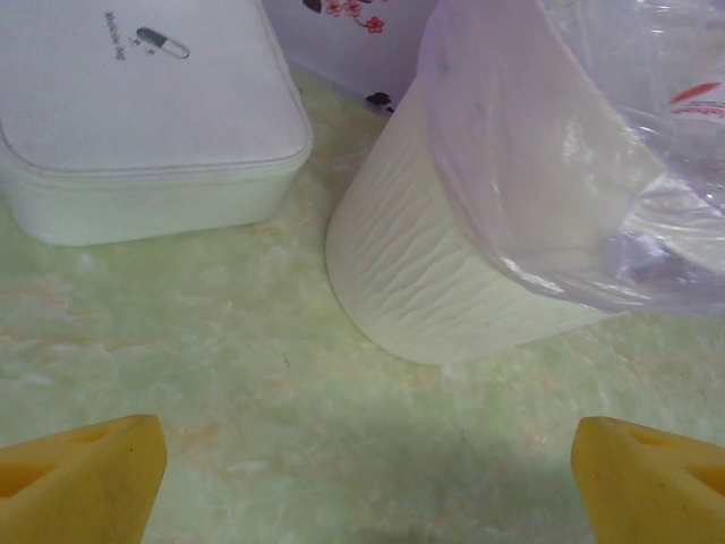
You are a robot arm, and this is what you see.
(1) What's the camera's distance to the bin located at (431, 283)? Roughly is fine. (Use 'skip' if it's out of view.)
Solution: 12in
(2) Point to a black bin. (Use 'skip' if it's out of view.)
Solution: skip
